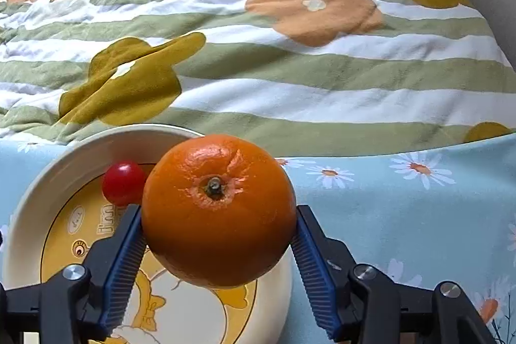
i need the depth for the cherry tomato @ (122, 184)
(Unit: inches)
Its depth is about 7.9 inches.
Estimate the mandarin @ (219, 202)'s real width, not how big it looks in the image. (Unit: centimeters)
My estimate is 5.1 centimeters.
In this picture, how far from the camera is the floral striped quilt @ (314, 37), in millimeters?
Roughly 529 millimeters from the viewpoint.
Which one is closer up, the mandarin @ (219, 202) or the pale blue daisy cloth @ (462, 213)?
The nearer one is the mandarin.
